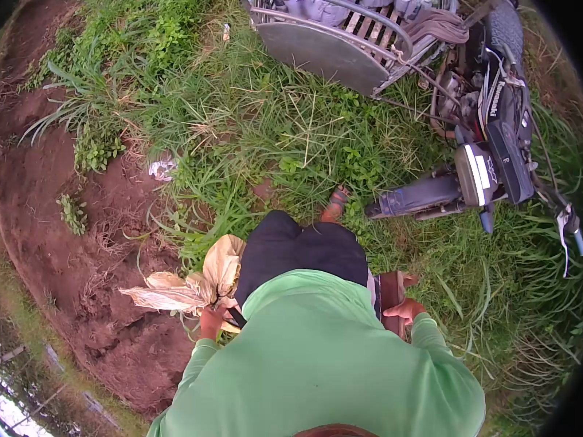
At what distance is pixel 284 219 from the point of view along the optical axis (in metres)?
0.835

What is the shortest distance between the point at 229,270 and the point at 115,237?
1034 millimetres

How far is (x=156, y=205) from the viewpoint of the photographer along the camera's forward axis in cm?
130.7

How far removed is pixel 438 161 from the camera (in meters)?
0.978

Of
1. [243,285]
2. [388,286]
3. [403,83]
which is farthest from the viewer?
[403,83]

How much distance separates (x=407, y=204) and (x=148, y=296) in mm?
960

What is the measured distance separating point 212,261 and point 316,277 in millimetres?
434

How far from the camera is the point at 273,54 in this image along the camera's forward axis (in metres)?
0.787

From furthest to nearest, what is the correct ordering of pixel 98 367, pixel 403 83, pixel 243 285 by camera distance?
pixel 98 367, pixel 403 83, pixel 243 285

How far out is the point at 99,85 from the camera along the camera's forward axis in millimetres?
885

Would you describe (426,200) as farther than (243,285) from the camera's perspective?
Yes

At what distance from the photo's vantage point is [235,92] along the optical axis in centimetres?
109.6

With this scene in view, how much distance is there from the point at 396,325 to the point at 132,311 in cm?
156.5

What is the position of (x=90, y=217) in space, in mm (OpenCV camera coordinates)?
(-1367, -15, 1077)

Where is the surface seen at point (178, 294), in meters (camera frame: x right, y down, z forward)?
(-0.343, 0.234, 0.598)

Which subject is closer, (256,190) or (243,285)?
(243,285)

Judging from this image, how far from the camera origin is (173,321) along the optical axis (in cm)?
131.9

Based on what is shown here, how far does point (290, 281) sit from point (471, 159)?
603mm

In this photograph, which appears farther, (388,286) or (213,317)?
(388,286)

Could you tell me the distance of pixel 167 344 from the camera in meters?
1.262

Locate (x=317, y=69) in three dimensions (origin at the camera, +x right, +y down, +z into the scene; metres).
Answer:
(0.123, -0.629, 0.795)

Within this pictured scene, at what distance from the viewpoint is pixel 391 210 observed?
83.8cm

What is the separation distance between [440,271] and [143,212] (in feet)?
6.648
